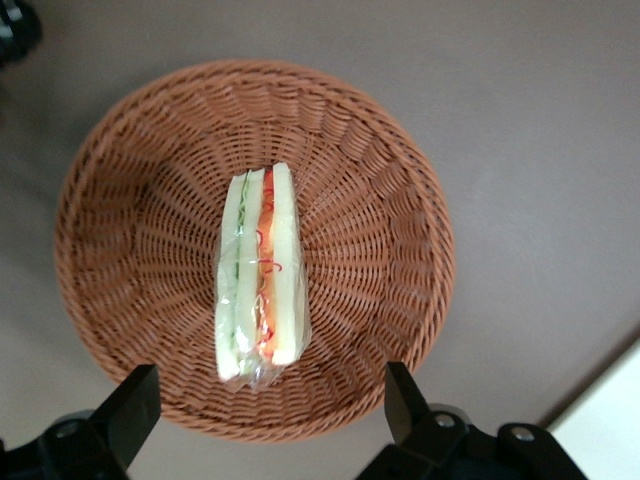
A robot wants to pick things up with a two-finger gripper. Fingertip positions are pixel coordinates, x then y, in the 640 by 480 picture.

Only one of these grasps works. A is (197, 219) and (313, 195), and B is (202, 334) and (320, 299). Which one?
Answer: B

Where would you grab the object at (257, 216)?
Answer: [[204, 322], [318, 311]]

